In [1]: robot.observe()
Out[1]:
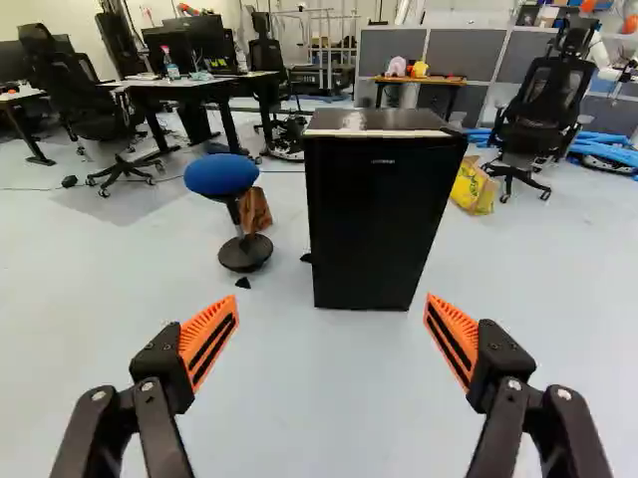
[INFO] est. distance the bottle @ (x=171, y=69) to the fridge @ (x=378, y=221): 78.8 inches
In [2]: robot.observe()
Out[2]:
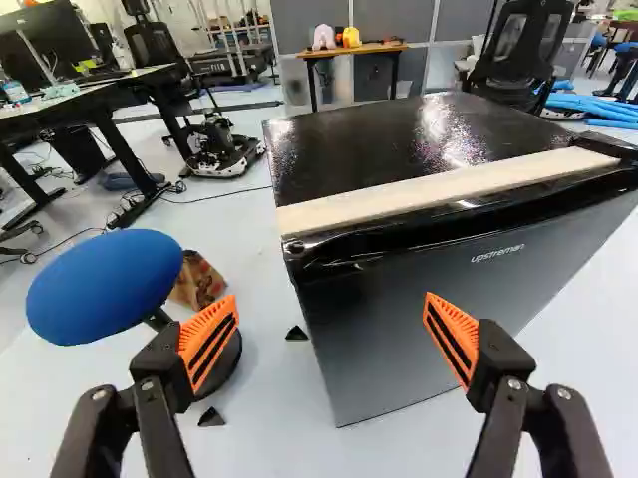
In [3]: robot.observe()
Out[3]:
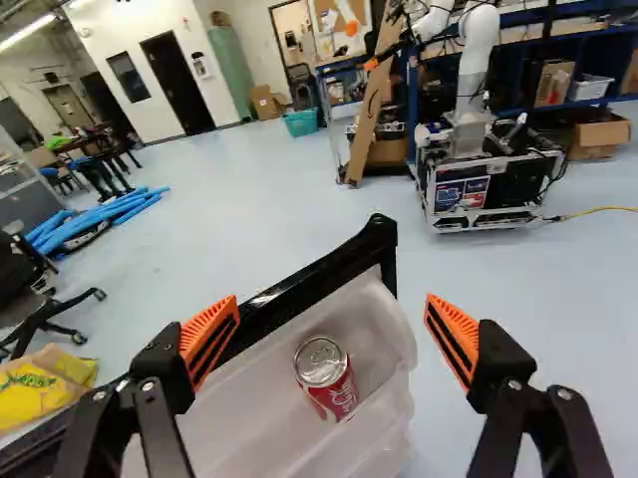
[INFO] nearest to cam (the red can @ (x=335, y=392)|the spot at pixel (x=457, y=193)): the red can @ (x=335, y=392)
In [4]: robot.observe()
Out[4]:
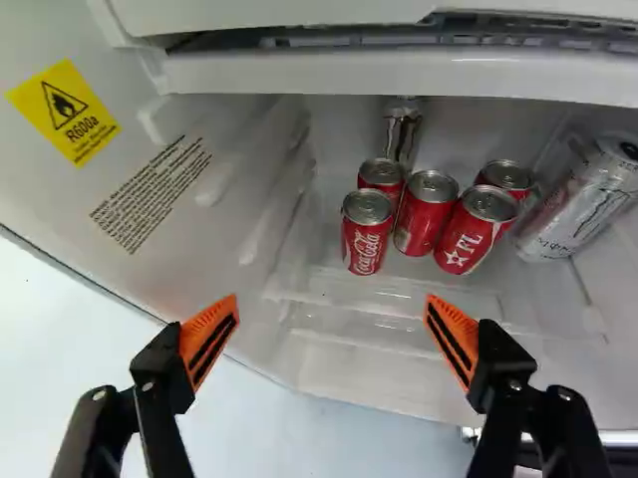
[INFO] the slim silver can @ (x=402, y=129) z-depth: 12.4 inches
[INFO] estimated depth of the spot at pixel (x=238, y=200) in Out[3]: 93.9 inches
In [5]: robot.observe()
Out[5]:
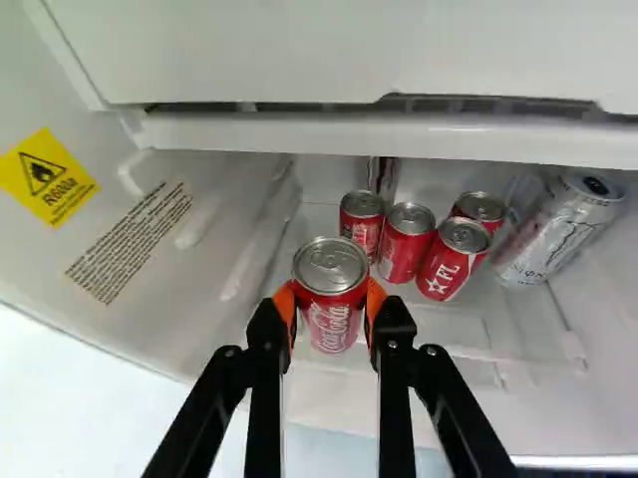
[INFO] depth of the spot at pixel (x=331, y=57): 3.3 inches
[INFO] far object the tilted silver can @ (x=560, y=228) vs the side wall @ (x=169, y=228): the tilted silver can
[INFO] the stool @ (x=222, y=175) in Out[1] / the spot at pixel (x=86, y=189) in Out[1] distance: 83.8 inches
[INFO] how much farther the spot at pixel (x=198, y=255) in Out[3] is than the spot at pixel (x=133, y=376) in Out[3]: 65.0 inches
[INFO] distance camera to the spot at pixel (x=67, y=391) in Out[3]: 39.1 inches
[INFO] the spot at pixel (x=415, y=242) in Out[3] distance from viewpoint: 56.0 inches
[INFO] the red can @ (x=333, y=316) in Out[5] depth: 6.5 inches
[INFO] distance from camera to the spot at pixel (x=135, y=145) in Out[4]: 4.9 inches
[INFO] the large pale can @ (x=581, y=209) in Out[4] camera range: 9.1 inches
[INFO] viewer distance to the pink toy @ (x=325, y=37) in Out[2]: 85.1 inches
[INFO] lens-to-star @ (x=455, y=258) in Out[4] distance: 11.1 inches
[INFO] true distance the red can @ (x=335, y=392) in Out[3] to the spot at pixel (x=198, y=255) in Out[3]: 71.0 inches
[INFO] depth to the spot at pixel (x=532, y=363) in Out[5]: 10.6 inches
